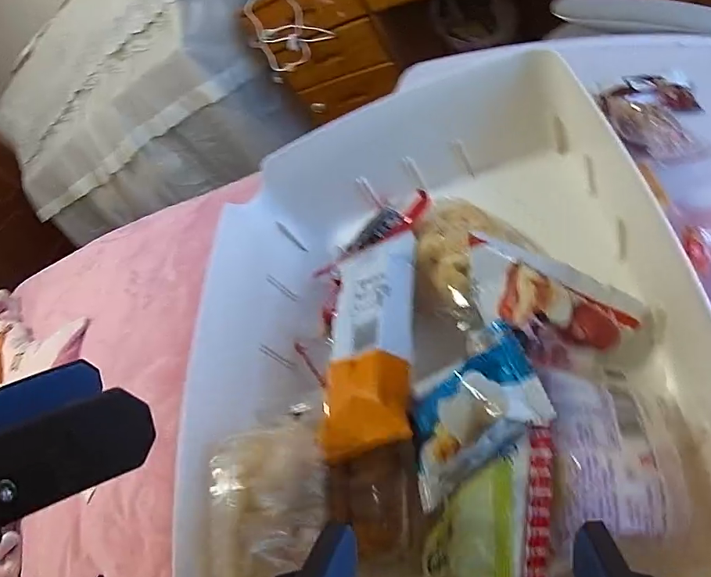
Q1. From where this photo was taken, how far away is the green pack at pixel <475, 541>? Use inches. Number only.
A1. 5.6

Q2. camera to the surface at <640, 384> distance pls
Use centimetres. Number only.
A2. 20.1

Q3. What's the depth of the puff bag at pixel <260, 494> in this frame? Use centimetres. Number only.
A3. 19.9

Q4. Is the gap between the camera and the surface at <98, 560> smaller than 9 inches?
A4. no

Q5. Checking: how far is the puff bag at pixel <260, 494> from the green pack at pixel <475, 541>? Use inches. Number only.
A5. 4.0

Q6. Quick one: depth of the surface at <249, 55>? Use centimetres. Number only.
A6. 133.5

